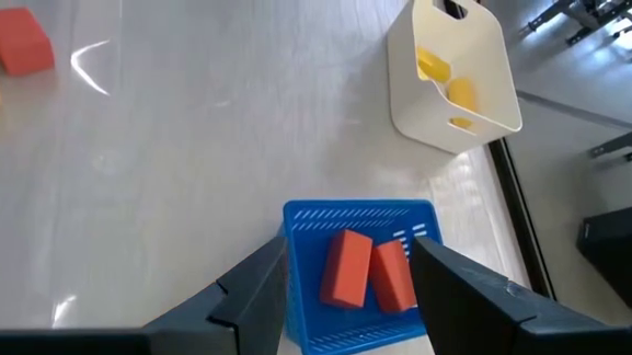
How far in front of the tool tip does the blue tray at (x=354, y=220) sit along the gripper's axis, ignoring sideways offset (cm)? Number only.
19.9

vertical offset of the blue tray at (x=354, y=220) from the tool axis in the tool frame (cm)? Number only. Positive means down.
8.1

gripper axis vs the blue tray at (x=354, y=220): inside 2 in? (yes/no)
No

